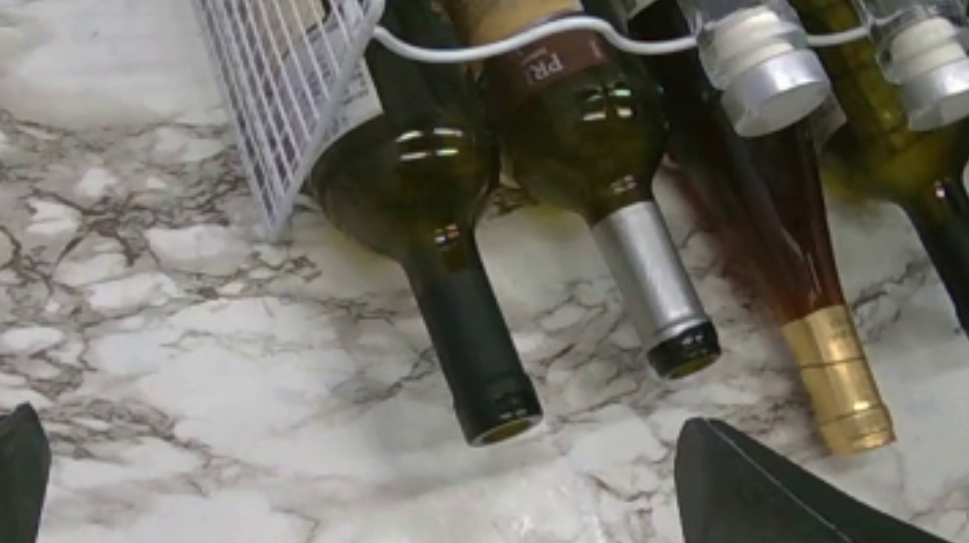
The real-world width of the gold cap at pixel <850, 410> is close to 1.1 inches.
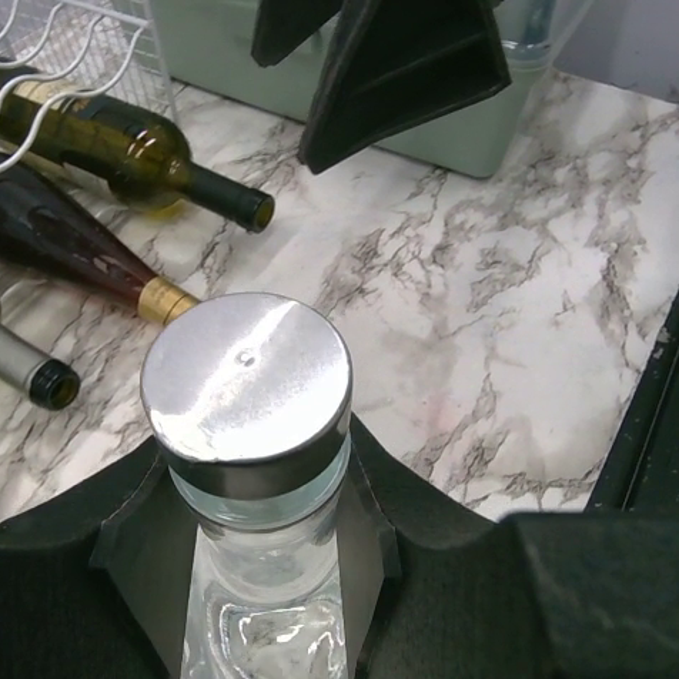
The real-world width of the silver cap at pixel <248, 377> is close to 1.2 inches.
